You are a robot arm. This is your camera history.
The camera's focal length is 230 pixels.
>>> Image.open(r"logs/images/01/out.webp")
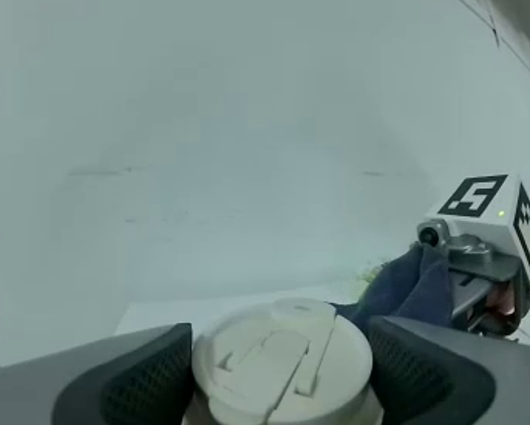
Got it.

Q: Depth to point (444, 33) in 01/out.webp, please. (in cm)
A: I'd say 65.2 cm.
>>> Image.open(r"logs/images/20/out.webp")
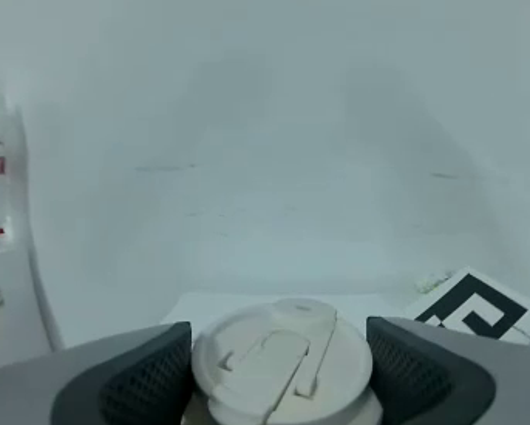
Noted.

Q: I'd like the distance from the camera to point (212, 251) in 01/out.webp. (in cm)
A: I'd say 55.4 cm.
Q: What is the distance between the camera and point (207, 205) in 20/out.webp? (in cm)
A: 56.1 cm or so.
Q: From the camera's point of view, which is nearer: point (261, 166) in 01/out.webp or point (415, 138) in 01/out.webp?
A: Point (261, 166) in 01/out.webp is closer.
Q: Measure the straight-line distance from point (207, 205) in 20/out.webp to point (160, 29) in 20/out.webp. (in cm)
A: ~50.8 cm
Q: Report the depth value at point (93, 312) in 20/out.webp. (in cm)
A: The depth is 60.1 cm.
